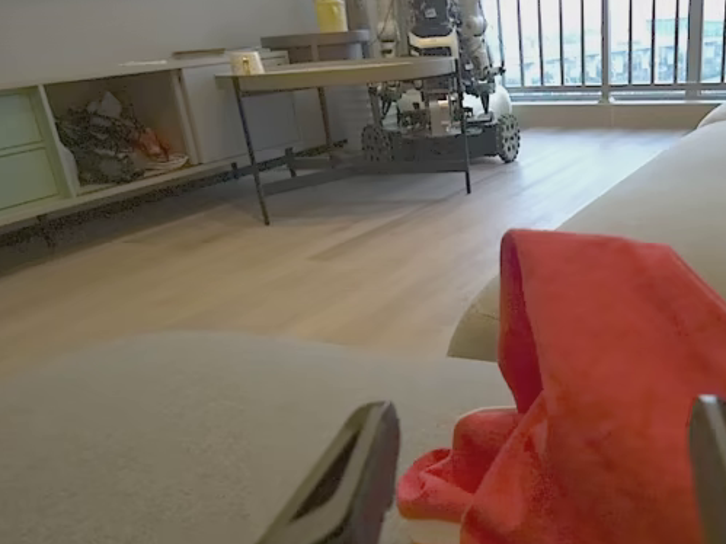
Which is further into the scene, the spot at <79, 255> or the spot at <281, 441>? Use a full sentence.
Ranking the spot at <79, 255> and the spot at <281, 441> by depth, the farther comes out as the spot at <79, 255>.
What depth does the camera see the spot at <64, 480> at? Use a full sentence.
In camera coordinates, the spot at <64, 480> has a depth of 0.41 m.
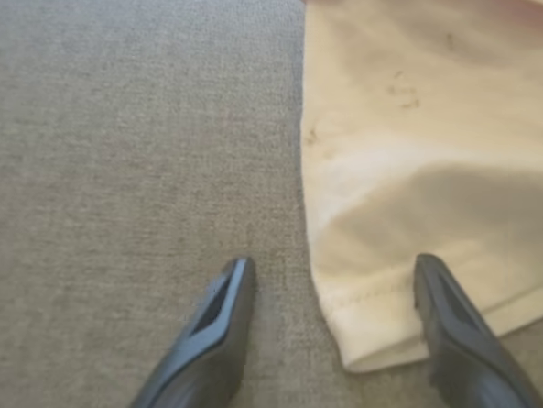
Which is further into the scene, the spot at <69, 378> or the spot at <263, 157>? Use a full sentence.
Ranking the spot at <69, 378> and the spot at <263, 157> by depth, the farther comes out as the spot at <263, 157>.
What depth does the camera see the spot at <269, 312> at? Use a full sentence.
In camera coordinates, the spot at <269, 312> has a depth of 0.11 m.
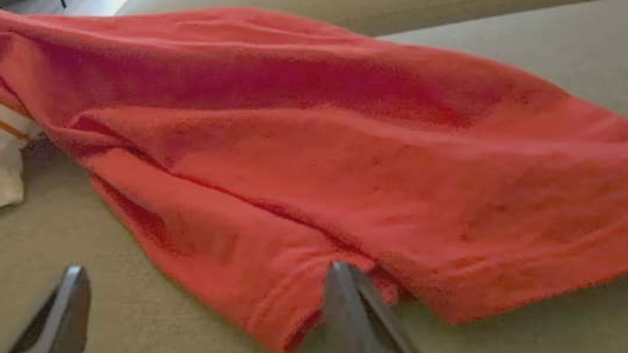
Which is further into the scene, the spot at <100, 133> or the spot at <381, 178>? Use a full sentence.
Ranking the spot at <100, 133> and the spot at <381, 178> by depth, the farther comes out as the spot at <100, 133>.
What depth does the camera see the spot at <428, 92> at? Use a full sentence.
In camera coordinates, the spot at <428, 92> has a depth of 0.27 m.
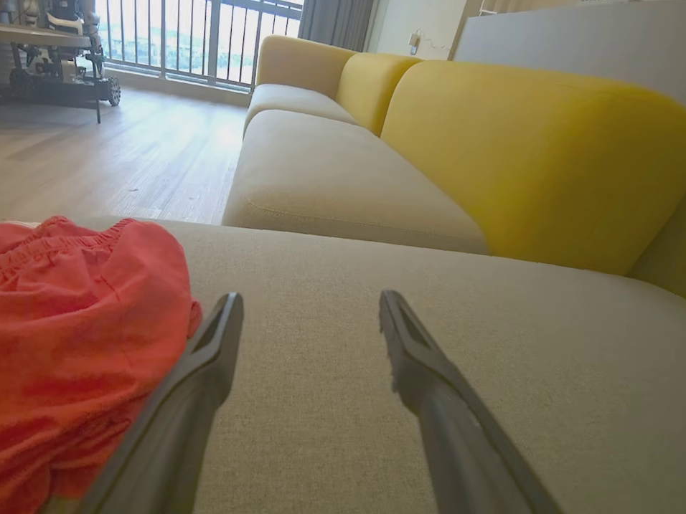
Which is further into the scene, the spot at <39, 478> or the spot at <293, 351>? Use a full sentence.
Ranking the spot at <39, 478> and the spot at <293, 351> by depth, the farther comes out as the spot at <293, 351>.
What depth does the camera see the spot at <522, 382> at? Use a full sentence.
In camera coordinates, the spot at <522, 382> has a depth of 0.34 m.
